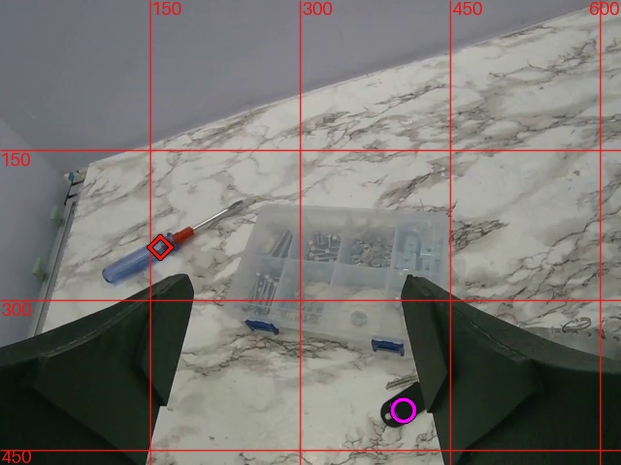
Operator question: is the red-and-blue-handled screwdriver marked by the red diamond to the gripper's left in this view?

Yes.

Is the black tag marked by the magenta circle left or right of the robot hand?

right

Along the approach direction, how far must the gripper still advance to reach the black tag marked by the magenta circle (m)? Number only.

0.010

